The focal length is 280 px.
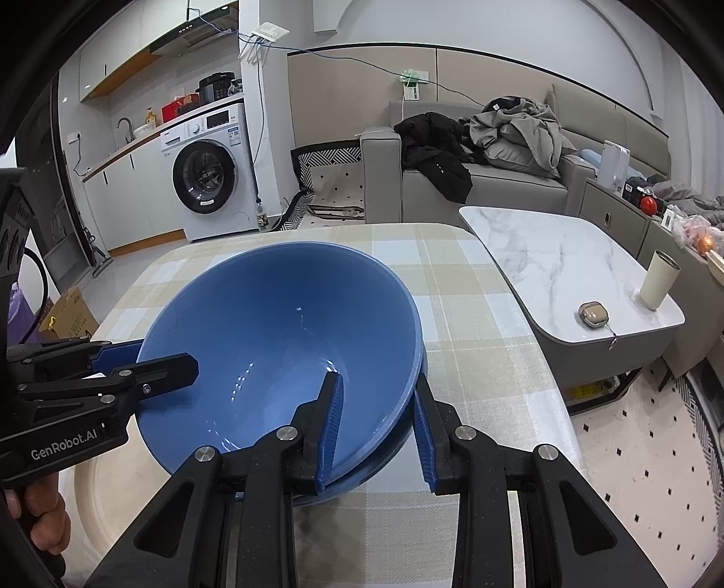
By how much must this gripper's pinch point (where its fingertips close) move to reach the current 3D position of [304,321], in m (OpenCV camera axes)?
(-0.058, -0.029, 0.086)

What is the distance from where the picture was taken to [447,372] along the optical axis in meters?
0.271

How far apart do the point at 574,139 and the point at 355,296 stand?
2514 millimetres

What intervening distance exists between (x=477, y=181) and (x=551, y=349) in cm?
118.5

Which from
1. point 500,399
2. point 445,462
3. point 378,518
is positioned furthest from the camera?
point 500,399

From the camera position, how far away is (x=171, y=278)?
44.3cm

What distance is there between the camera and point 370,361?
18.2cm

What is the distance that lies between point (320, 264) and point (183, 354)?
119mm

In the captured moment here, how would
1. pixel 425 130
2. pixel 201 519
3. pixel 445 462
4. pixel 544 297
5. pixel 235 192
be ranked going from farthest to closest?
pixel 235 192 > pixel 425 130 > pixel 544 297 > pixel 445 462 > pixel 201 519

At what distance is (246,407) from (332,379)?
121 mm

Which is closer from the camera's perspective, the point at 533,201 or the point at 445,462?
the point at 445,462

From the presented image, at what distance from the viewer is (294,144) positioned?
1.830m

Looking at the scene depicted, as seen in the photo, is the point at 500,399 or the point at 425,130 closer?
the point at 500,399

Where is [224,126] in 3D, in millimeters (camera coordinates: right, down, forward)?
(-920, -1127, 1214)

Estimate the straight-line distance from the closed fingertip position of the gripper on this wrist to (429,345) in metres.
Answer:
0.181

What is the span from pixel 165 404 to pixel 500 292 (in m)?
0.401

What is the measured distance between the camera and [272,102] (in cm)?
130.0

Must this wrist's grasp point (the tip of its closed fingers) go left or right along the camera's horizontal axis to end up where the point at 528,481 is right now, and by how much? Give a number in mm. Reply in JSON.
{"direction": "right", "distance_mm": 44}

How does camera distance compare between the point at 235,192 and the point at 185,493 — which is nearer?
the point at 185,493

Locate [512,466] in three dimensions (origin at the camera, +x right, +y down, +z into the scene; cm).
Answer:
(4.0, 4.5, 6.5)

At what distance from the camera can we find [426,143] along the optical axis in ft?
4.194

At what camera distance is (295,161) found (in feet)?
6.161

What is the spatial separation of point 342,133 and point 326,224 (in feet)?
2.737

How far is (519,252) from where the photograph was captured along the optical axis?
636mm

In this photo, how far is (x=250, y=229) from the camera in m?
1.705

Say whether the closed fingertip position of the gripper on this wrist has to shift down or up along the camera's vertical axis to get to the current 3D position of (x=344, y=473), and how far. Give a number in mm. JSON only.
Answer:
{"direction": "down", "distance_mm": 24}

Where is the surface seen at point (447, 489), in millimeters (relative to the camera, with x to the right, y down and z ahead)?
(20, 50, 64)
